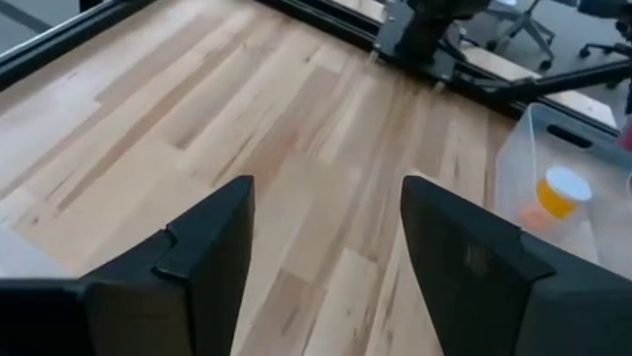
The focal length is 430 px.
[request] Check whether the white cap sits less than 1 m away from the jaw tips. Yes or no?
[reply] yes
